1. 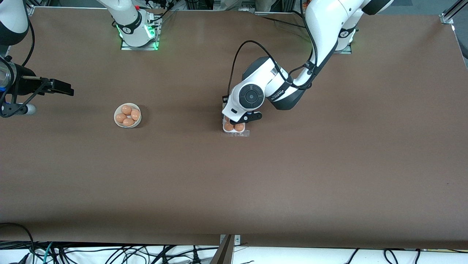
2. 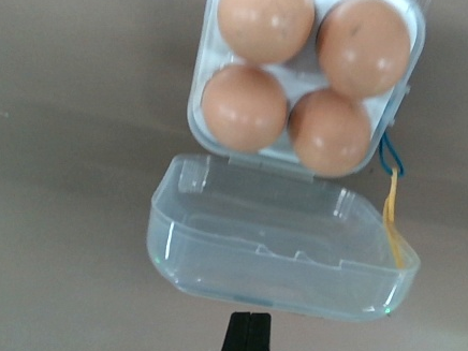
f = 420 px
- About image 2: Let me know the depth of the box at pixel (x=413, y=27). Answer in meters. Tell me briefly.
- Estimated at 0.209 metres.
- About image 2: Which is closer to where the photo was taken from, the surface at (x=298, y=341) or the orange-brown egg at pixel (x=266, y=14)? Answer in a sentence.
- The orange-brown egg at pixel (x=266, y=14) is closer to the camera.
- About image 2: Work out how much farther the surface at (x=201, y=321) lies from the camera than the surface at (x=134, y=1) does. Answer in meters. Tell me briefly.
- 0.136 metres.
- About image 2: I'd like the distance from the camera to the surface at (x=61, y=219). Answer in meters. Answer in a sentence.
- The camera is 0.303 metres from the surface at (x=61, y=219).
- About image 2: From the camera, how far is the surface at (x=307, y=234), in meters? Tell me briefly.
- Approximately 0.218 metres.
